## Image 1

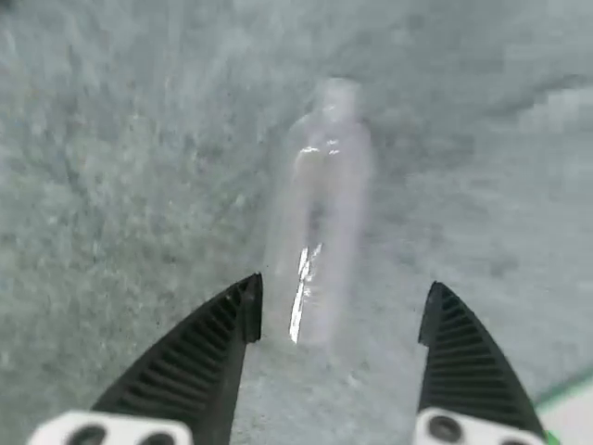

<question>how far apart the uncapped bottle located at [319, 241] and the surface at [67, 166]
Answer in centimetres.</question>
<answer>11.8</answer>
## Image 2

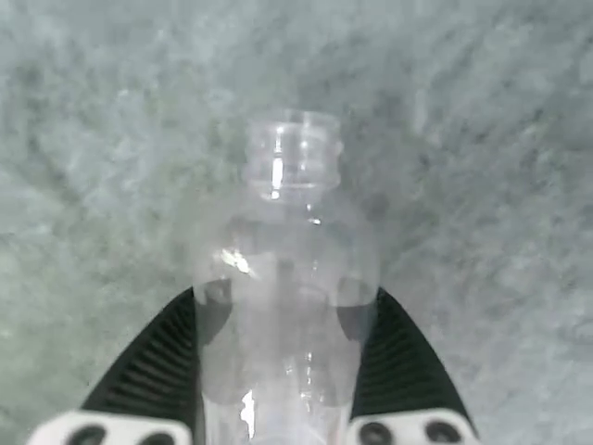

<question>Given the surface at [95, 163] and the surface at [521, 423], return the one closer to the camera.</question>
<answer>surface at [95, 163]</answer>
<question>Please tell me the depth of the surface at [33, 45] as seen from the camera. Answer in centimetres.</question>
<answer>10.5</answer>
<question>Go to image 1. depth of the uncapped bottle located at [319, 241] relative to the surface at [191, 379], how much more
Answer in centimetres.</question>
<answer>12.3</answer>
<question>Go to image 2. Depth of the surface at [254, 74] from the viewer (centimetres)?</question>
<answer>10.1</answer>
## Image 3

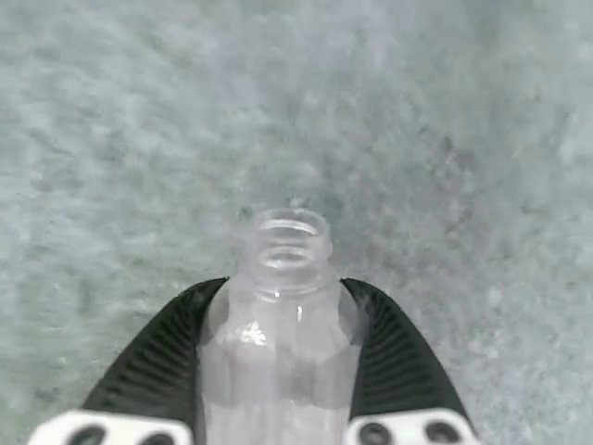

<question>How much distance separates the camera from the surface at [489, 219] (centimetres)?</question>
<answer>18.2</answer>
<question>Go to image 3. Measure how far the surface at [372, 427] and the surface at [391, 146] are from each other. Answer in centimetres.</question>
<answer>11.4</answer>
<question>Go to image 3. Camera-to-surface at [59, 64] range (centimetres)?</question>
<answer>14.2</answer>
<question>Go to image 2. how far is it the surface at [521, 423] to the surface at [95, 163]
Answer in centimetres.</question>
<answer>16.7</answer>
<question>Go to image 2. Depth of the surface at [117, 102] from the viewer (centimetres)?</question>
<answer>10.9</answer>
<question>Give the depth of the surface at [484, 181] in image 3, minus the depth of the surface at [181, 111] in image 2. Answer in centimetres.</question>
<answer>6.9</answer>
